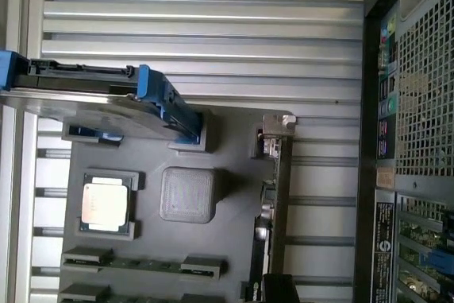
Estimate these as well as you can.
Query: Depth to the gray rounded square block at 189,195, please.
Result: 0.163 metres.
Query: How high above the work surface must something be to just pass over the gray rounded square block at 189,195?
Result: 0.144 metres.
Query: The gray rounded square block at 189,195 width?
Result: 0.030 metres.
